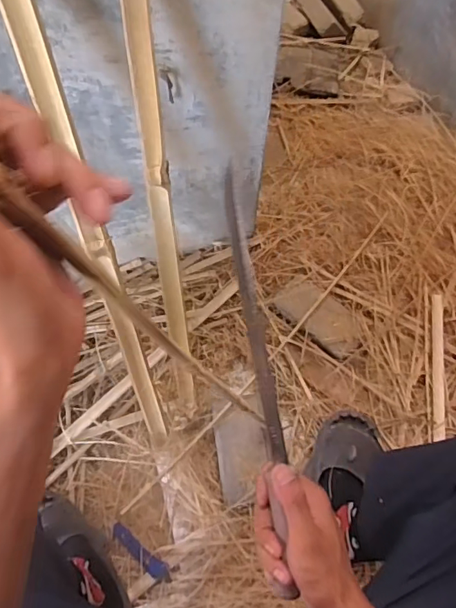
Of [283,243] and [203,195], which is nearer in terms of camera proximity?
[203,195]

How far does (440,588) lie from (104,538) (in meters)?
0.65

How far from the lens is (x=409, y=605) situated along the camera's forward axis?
0.48 m

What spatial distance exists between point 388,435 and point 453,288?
384 millimetres

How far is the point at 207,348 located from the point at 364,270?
409 millimetres

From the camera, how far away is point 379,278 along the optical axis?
43.97 inches

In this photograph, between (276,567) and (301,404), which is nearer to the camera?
(276,567)

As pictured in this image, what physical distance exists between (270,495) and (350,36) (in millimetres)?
1594

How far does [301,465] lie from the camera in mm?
981

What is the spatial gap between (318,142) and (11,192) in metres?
1.33

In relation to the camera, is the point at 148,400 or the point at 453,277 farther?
the point at 453,277

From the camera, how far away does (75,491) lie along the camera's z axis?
0.94m

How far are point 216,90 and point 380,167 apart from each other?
25.93 inches

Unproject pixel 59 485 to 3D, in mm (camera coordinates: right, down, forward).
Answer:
(-332, 358, 940)

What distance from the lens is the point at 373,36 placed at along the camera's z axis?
154.8 centimetres

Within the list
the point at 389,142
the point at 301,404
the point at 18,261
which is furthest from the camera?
the point at 389,142

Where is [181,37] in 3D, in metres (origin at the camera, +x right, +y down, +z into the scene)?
(-0.068, -0.387, 0.693)

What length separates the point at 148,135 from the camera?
0.66 meters

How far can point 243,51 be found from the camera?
0.74m

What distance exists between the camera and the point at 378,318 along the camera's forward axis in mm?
1053

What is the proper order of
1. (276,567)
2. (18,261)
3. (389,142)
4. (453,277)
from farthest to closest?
1. (389,142)
2. (453,277)
3. (276,567)
4. (18,261)

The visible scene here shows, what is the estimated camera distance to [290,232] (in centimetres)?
118.9

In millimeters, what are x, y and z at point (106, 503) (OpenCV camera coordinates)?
(-237, 390, 935)
